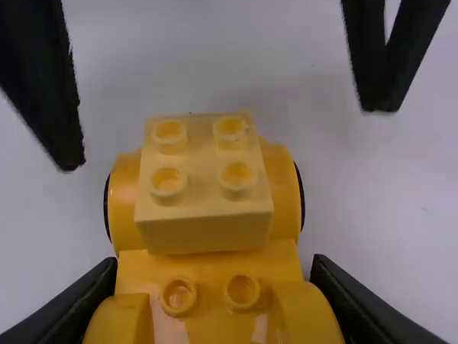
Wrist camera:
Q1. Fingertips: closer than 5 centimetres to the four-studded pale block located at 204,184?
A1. Yes

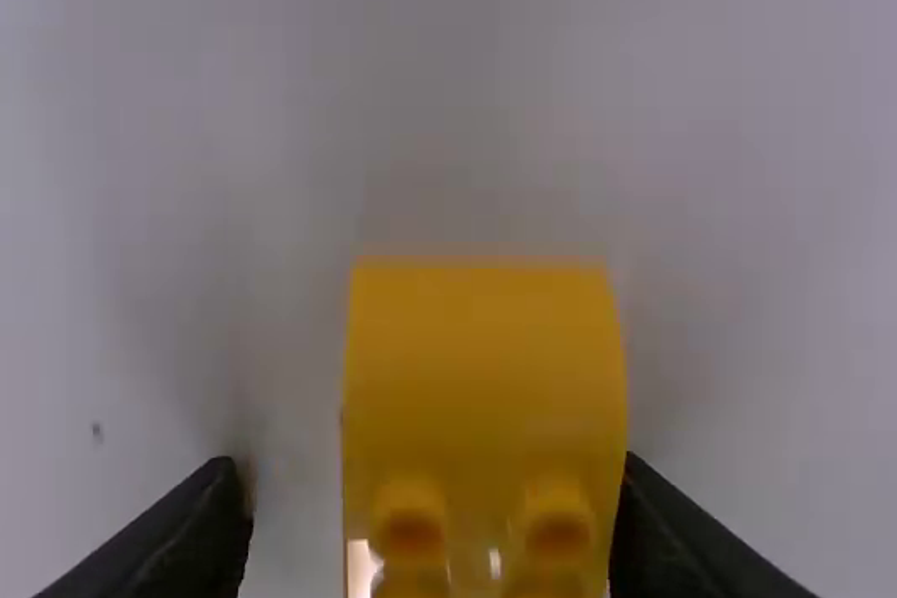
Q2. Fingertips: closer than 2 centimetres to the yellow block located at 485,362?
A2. No

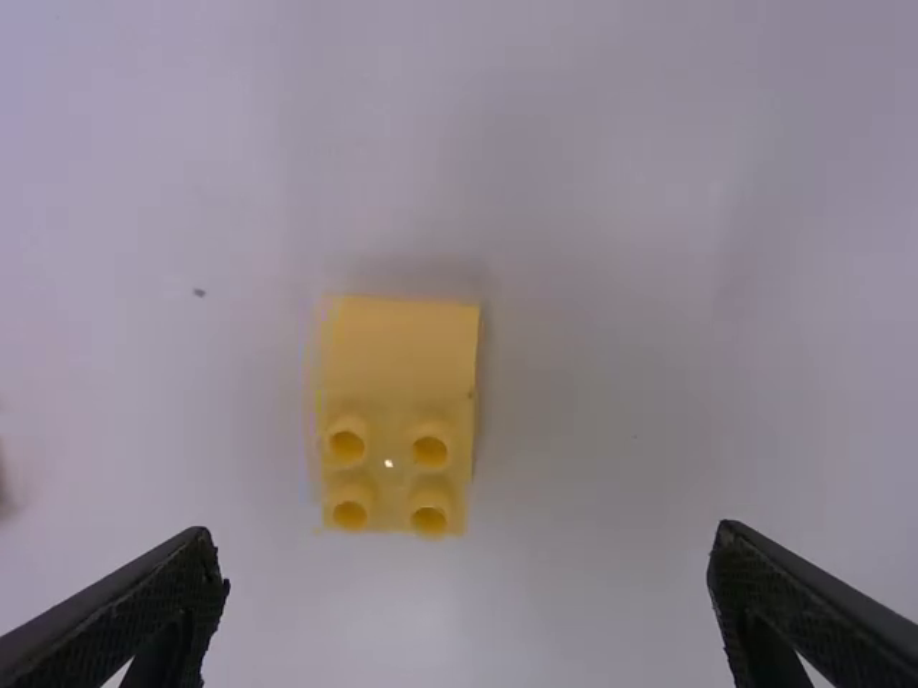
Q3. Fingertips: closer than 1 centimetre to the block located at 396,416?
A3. No

